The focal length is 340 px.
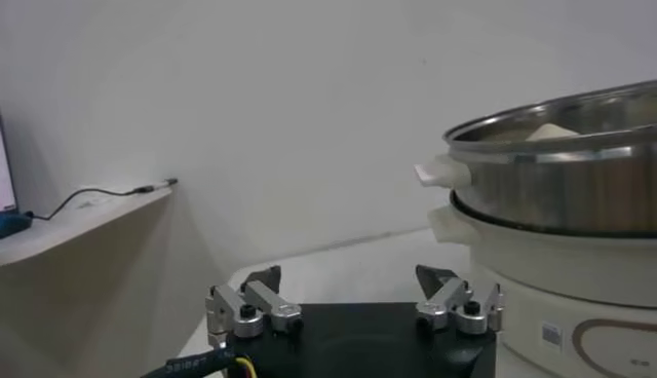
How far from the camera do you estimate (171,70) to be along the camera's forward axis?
25.65 inches

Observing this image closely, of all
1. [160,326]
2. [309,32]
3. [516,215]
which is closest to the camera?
[516,215]

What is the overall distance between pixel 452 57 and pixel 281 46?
1.038 ft

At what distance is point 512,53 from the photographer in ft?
2.000

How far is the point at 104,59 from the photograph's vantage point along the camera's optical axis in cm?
65.3

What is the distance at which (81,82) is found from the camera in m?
0.667

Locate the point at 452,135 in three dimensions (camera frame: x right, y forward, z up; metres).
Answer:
(0.140, 0.392, 0.066)

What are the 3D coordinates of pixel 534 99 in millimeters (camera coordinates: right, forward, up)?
(380, 627, 174)

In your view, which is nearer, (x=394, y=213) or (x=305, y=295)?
(x=305, y=295)

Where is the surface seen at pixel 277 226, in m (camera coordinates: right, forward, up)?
(-0.115, 0.721, -0.073)

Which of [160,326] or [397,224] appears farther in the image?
[160,326]

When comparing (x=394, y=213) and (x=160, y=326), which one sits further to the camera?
(x=160, y=326)

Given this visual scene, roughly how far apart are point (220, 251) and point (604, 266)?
676 millimetres

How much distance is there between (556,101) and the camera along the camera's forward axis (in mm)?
436

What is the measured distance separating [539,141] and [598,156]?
3.6cm

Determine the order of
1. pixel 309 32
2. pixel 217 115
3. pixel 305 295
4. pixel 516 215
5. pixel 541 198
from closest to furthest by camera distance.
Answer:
pixel 541 198
pixel 516 215
pixel 305 295
pixel 309 32
pixel 217 115

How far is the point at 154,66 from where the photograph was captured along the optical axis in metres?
0.651

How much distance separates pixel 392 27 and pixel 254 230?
487 mm

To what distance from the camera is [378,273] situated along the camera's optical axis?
56.7 centimetres

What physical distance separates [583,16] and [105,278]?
1.112 meters

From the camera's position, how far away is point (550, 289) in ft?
0.879

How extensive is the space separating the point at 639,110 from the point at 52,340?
1.230 meters

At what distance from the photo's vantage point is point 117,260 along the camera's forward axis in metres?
0.762
